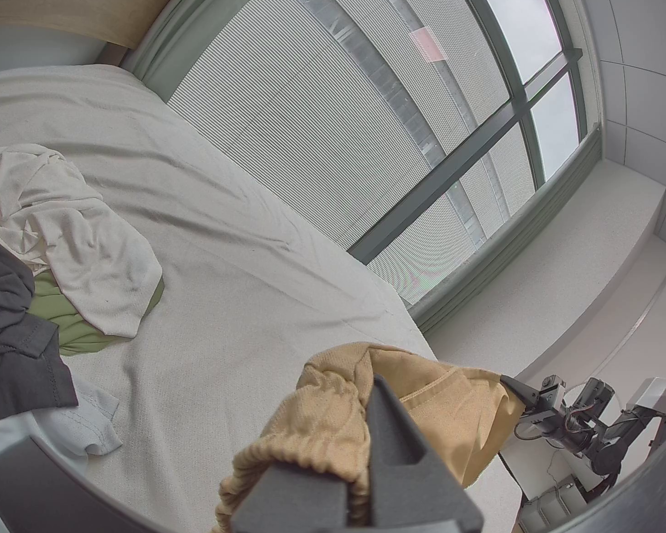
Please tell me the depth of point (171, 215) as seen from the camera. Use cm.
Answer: approximately 40.3 centimeters
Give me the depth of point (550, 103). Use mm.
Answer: approximately 1114 millimeters
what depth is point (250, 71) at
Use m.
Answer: approximately 0.822 meters
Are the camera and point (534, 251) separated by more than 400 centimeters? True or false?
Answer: false
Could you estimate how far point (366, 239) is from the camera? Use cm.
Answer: approximately 151.9 centimeters
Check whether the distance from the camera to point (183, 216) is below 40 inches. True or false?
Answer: true
